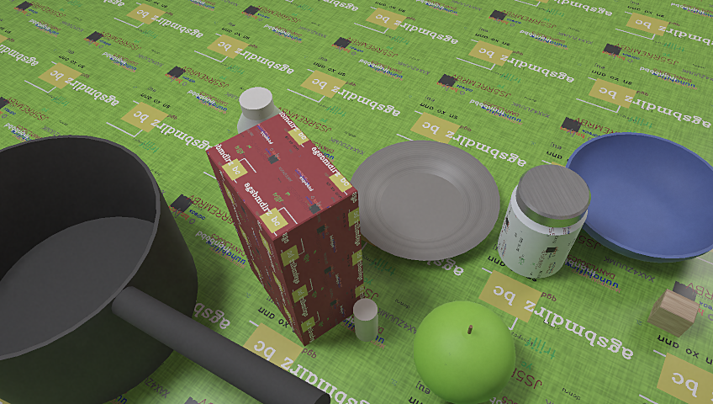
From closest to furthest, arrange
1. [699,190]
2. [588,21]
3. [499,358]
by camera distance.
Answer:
[499,358], [699,190], [588,21]

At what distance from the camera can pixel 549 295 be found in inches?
18.93

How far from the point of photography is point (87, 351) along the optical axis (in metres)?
0.377

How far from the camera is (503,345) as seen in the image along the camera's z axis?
389 millimetres

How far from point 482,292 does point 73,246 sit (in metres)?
0.390

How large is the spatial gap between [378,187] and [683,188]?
29.4cm

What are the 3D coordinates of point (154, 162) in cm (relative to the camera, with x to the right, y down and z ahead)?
(-22.1, -4.3, 59.6)

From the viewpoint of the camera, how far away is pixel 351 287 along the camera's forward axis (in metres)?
0.440

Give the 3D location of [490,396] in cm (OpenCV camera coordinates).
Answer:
(9.6, 13.9, 39.1)

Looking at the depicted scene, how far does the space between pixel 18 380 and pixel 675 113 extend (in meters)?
0.669

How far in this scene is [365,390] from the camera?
1.434 ft

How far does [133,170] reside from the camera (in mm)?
471

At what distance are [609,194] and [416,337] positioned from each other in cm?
26.4

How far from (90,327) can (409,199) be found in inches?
12.05

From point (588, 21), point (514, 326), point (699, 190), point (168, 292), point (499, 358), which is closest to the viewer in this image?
point (499, 358)

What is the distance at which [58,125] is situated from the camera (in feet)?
2.093

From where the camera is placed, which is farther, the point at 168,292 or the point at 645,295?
the point at 645,295

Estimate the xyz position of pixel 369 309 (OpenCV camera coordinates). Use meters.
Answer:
(0.010, 0.085, 0.435)

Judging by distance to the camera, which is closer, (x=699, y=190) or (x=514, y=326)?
(x=514, y=326)

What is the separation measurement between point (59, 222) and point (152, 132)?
5.78 inches

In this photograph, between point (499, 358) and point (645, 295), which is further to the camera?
point (645, 295)

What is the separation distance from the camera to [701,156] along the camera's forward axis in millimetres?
569

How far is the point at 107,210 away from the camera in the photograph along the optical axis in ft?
1.772
